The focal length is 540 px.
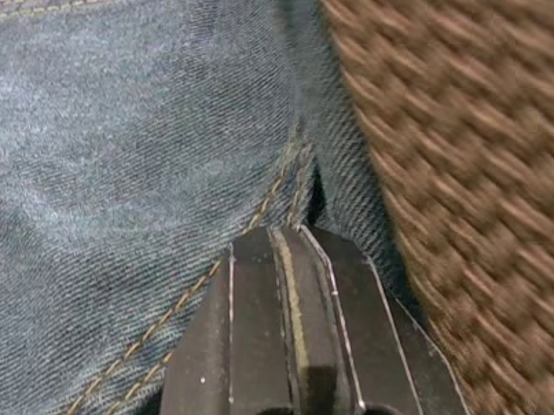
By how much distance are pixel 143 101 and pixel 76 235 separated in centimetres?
3.7

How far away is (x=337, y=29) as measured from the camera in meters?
0.085

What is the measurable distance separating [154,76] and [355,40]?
64 millimetres

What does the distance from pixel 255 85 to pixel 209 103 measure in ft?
0.036

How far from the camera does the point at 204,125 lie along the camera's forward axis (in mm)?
120

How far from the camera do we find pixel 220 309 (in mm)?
66

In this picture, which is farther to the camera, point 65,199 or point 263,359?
point 65,199

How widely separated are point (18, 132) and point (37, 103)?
1.0 cm

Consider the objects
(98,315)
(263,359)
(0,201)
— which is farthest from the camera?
(0,201)

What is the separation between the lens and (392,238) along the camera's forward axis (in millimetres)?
85

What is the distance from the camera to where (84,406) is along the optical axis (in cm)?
8.8

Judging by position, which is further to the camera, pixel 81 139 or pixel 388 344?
pixel 81 139

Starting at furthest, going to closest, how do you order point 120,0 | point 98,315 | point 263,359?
point 120,0 → point 98,315 → point 263,359

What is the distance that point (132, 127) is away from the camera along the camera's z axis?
0.404ft

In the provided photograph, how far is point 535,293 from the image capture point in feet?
0.215

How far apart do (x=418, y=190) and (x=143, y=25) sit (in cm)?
10.1

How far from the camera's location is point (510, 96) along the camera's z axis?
2.67 inches

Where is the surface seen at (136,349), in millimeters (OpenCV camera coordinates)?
(-25, 25, 93)

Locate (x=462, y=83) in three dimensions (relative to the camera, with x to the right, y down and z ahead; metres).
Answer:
(0.024, -0.016, 0.071)

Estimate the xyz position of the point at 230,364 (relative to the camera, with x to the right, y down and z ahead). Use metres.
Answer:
(-0.005, 0.018, 0.060)

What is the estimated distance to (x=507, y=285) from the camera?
0.067m

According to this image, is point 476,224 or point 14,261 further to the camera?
point 14,261

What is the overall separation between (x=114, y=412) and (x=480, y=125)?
0.071 metres
